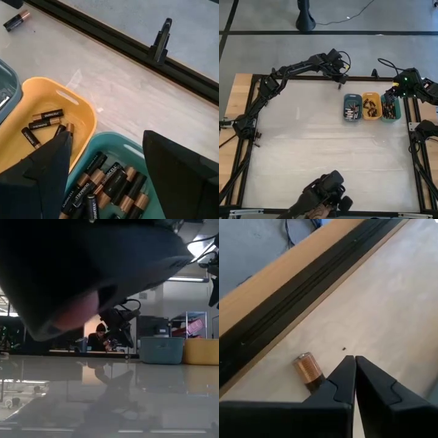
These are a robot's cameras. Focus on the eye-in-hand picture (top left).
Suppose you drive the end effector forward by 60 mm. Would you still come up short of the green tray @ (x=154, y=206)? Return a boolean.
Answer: True
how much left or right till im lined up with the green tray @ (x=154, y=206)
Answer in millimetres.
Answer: 67 mm right.
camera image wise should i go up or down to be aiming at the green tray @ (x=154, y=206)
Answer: Down.
